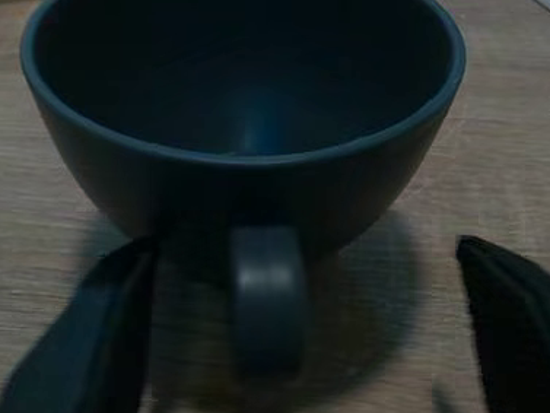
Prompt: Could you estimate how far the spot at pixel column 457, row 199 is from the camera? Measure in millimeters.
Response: Approximately 197 mm.

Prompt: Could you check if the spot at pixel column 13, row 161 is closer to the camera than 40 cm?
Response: Yep.

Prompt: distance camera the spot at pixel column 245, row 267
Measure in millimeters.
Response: Approximately 89 mm.

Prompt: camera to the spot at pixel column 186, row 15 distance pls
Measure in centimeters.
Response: Approximately 16.2 cm.

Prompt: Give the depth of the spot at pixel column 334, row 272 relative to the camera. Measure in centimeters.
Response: Approximately 17.2 cm.

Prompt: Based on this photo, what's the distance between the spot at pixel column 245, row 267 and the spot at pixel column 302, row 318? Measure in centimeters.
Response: Approximately 1.1 cm.

